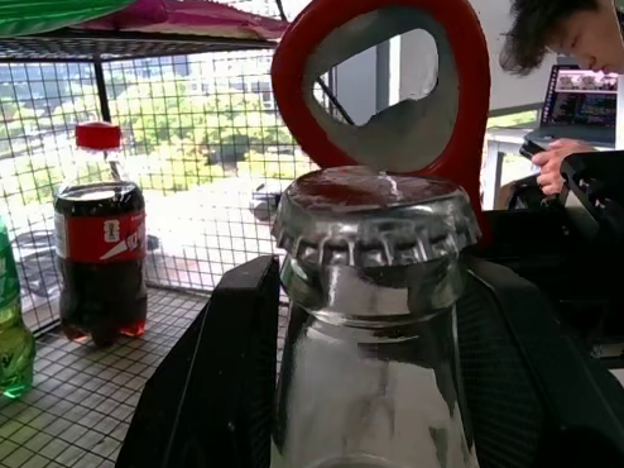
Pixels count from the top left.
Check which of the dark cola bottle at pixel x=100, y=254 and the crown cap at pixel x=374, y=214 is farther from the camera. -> The dark cola bottle
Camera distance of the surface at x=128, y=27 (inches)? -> Around 7.7 in
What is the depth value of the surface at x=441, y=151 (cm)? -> Around 10.0 cm
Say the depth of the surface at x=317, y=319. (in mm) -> Around 82 mm
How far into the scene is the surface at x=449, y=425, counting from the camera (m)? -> Around 0.084 m
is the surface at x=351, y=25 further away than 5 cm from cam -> Yes
